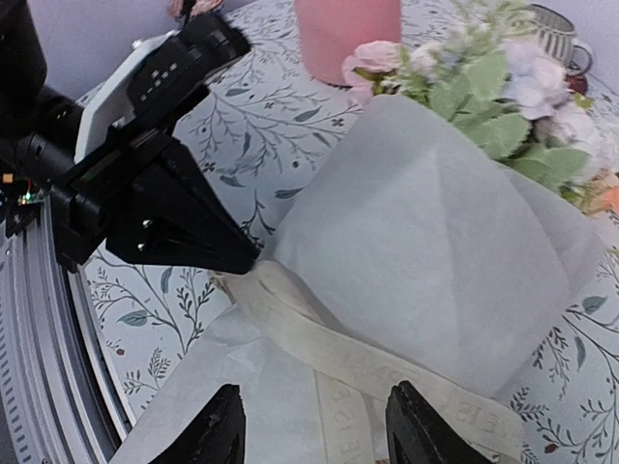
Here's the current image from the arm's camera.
- approach-axis distance from the gripper tips to the pink vase located at x=334, y=26: 28.2 cm
- Up/down (gripper camera) from the tool axis to the pink vase located at x=334, y=26: Up
- the cream mug located at x=555, y=33 alignment move from the tool axis: 28.8 cm right, then 18.4 cm up
- estimated depth of the cream mug located at x=555, y=33: 26.5 cm
- fingertip approach distance the cream ribbon located at x=351, y=367: 5.3 cm
